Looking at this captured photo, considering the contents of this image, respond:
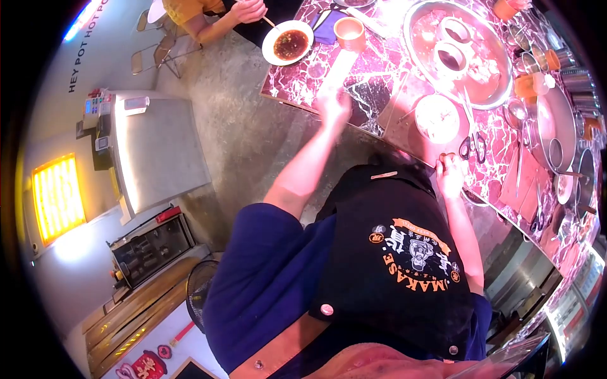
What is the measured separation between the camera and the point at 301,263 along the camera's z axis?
223 mm

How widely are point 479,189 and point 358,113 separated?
1.585 ft

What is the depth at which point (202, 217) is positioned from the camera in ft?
6.775

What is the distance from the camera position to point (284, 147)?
151.4 cm

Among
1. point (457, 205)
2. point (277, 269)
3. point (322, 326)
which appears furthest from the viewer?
point (457, 205)

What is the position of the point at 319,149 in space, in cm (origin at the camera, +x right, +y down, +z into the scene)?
(0.1, -10.3, 45.5)

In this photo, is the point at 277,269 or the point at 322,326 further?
the point at 277,269

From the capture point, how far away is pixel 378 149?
1.324 metres

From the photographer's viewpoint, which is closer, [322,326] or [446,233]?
[322,326]

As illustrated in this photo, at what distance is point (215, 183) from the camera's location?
71.81 inches

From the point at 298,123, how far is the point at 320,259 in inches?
52.24

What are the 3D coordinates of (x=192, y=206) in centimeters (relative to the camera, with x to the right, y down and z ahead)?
(-164.0, 17.8, 212.7)

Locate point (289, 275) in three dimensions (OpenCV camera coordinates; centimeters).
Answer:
(-3.4, 9.6, 20.8)

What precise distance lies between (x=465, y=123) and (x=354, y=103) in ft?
1.190

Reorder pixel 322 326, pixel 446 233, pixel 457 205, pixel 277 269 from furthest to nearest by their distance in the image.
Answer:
pixel 457 205, pixel 446 233, pixel 277 269, pixel 322 326

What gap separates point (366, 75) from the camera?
50.4cm

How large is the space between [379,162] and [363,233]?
44.55 inches

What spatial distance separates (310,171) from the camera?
438 mm

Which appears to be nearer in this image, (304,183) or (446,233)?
(446,233)

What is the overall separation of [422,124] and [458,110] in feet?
0.518

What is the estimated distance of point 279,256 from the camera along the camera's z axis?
0.231m

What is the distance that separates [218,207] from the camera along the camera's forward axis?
1911 mm

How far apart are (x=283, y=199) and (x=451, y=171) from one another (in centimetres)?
45.2
